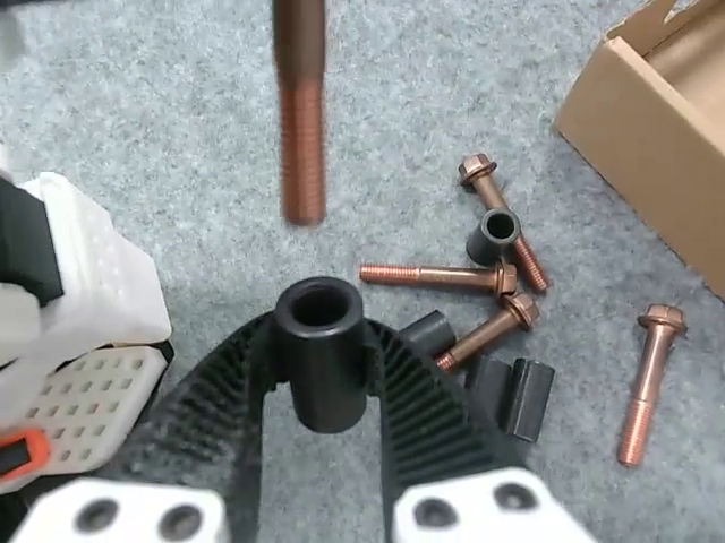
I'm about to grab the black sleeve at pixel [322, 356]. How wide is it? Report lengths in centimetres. 2.2 cm.
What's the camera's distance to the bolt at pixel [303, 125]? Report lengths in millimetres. 107 mm.
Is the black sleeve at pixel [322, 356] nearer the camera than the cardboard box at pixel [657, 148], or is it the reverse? The black sleeve.
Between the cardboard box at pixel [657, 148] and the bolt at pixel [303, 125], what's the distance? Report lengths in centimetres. 18.1 cm.
